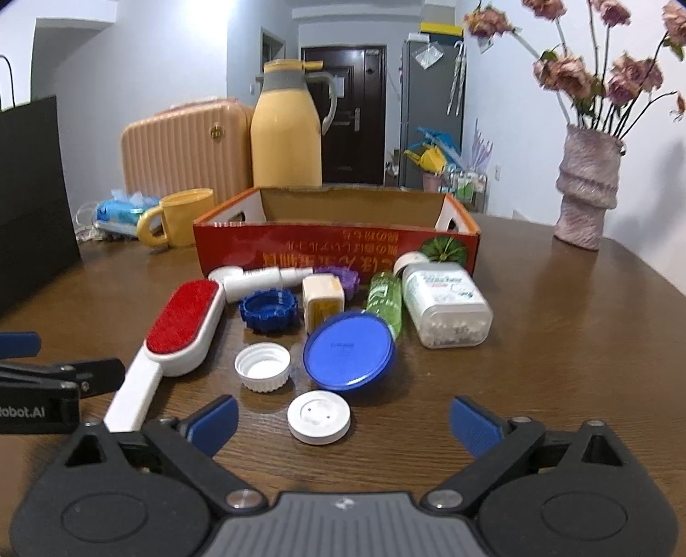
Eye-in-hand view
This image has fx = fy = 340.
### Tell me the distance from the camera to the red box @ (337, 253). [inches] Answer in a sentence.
Its depth is about 14.5 inches.

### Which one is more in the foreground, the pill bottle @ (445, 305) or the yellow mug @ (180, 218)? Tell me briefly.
The pill bottle.

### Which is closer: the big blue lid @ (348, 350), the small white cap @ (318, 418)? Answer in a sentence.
The small white cap is in front.

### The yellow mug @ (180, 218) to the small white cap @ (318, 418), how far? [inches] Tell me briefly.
~16.5 inches

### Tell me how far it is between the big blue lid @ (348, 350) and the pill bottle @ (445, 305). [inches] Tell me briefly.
3.5 inches

